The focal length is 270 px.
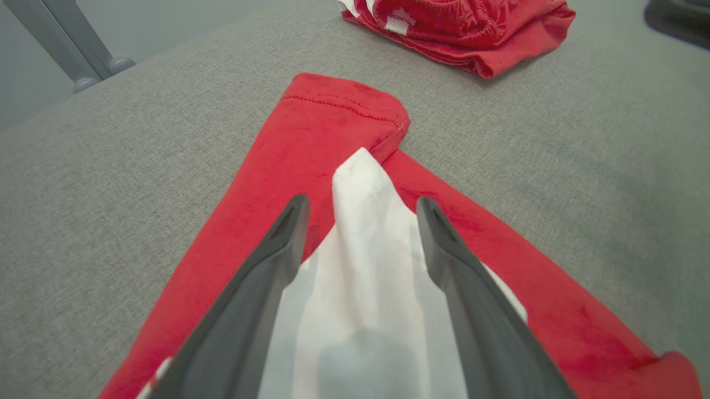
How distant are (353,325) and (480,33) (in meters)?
0.218

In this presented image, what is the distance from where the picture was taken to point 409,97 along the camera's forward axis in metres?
0.189

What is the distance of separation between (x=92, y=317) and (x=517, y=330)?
14.9 cm

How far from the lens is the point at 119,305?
10.5 centimetres

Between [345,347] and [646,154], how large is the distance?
0.247 metres

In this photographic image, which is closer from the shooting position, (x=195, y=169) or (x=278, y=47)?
(x=195, y=169)

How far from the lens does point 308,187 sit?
0.431 feet

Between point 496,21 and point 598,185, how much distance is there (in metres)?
0.146

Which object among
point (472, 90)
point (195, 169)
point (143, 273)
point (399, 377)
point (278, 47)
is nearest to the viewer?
point (399, 377)

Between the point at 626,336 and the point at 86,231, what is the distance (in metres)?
0.246

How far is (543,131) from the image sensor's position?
0.182 metres

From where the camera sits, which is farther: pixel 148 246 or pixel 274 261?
pixel 148 246

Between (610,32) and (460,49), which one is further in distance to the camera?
(610,32)

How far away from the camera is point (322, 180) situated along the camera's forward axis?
133 millimetres

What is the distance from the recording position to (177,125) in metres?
0.166

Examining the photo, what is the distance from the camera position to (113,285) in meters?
0.110

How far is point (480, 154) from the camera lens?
0.539ft

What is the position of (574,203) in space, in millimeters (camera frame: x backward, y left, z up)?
(-153, -127, -8)

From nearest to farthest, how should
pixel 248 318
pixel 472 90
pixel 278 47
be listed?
1. pixel 248 318
2. pixel 472 90
3. pixel 278 47

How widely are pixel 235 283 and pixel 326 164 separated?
80 millimetres

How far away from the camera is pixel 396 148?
0.153 meters

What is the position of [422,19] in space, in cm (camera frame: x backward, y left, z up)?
(-20.7, -5.3, 13.3)

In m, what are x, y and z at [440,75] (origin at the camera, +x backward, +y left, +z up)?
(-0.206, -0.066, 0.088)
